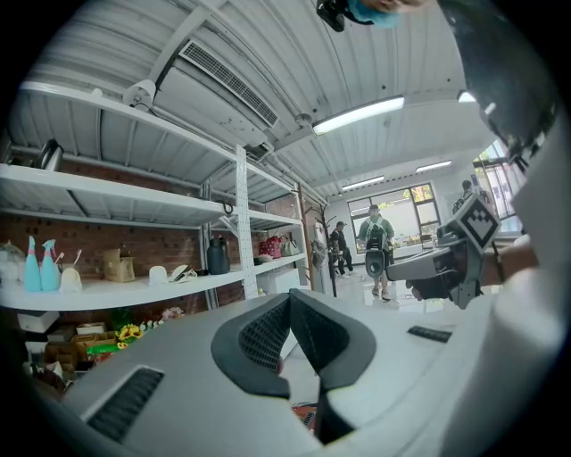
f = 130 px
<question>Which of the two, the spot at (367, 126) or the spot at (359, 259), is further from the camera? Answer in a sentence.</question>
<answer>I'd go with the spot at (359, 259).</answer>
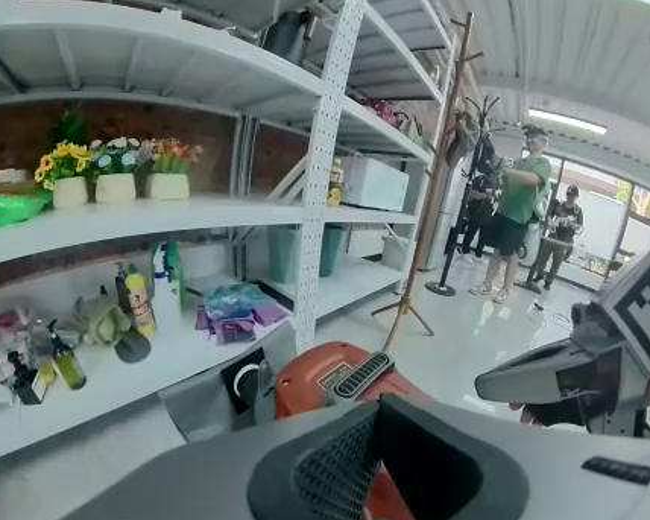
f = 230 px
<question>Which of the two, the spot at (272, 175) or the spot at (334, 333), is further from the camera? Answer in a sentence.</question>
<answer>I'd go with the spot at (272, 175).</answer>
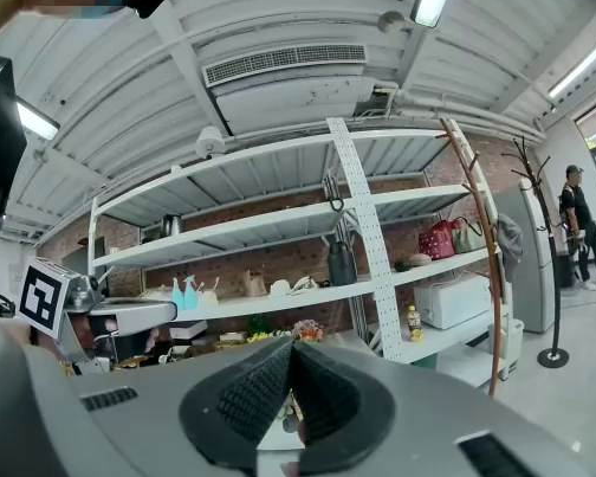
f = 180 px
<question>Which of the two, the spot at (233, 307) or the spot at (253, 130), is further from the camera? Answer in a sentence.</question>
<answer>I'd go with the spot at (253, 130).</answer>
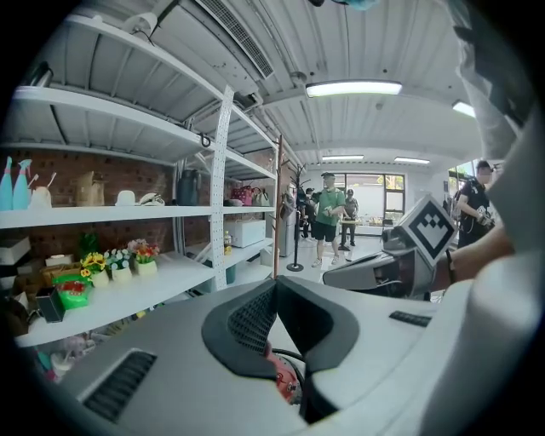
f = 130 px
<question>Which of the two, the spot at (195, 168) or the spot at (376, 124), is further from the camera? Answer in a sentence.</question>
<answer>I'd go with the spot at (376, 124).</answer>
